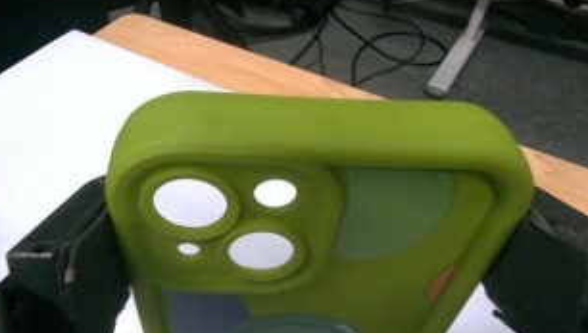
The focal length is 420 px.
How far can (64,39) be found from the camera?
50.2cm

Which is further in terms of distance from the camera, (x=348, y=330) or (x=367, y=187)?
(x=348, y=330)

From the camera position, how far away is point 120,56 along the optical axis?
483 millimetres

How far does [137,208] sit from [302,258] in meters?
0.032

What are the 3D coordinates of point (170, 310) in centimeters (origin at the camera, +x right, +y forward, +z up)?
(-2.8, 9.0, -3.2)

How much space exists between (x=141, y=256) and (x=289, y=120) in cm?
4.0

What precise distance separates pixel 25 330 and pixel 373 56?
64.20 inches

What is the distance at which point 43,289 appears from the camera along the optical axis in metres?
0.061

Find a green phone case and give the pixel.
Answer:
(316, 230)

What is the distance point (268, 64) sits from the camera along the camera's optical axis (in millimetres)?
516

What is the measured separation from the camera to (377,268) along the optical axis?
8.5 centimetres

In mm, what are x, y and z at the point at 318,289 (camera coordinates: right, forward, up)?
(5, 88, -26)

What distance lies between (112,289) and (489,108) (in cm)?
153.3

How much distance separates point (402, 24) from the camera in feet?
5.692

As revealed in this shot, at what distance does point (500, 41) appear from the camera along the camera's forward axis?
1669 millimetres

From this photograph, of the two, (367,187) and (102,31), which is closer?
(367,187)

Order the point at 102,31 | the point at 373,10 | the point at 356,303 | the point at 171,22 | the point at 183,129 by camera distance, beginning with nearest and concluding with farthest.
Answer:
the point at 183,129
the point at 356,303
the point at 102,31
the point at 171,22
the point at 373,10

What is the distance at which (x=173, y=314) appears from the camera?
91 millimetres
